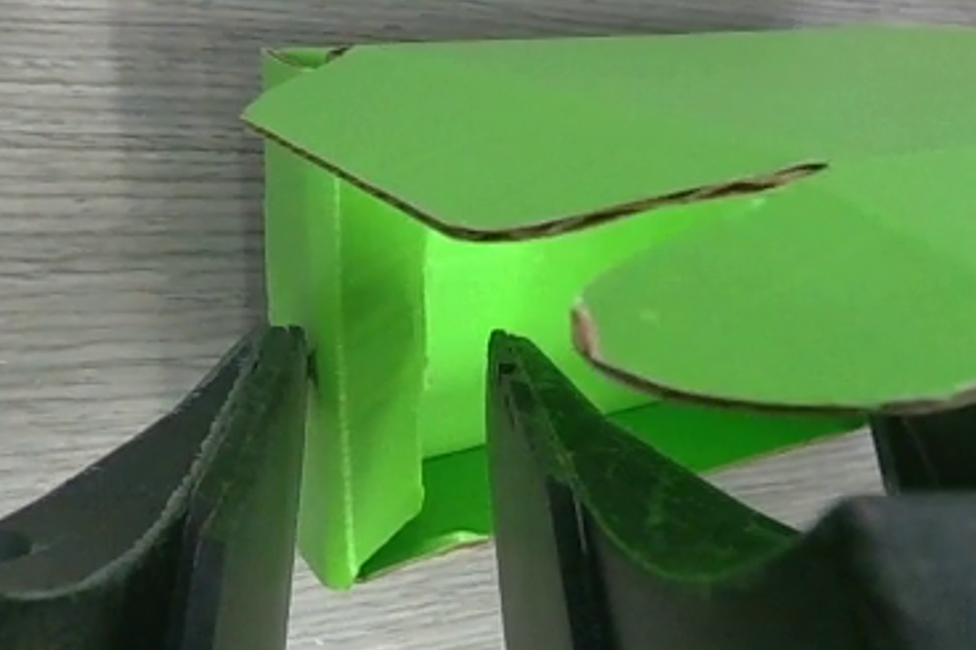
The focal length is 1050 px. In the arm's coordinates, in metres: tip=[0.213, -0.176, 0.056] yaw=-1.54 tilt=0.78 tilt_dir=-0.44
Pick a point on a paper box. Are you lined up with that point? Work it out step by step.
Paper box: pixel (812, 226)
Spot straight below the gripper: (390, 351)
Error right in the image ≈ 0.002 m
Error up in the image ≈ 0.032 m
Image right, in the arm's axes = (cos(yaw), sin(yaw)) = (cos(-1.54), sin(-1.54)) = (0.031, -1.000)
Image up, in the arm's axes = (-sin(yaw), cos(yaw)) = (1.000, 0.031)
Move = error right × image right + error up × image up = 0.002 × (0.031, -1.000) + 0.032 × (1.000, 0.031) = (0.032, -0.001) m
Target = tip + move = (0.213, -0.176) + (0.032, -0.001) = (0.245, -0.177) m
Distance to move = √(0.032² + (-0.001)²) = 0.032 m
Lined up (within 0.02 m)? 0.032 ≥ 0.02, so no
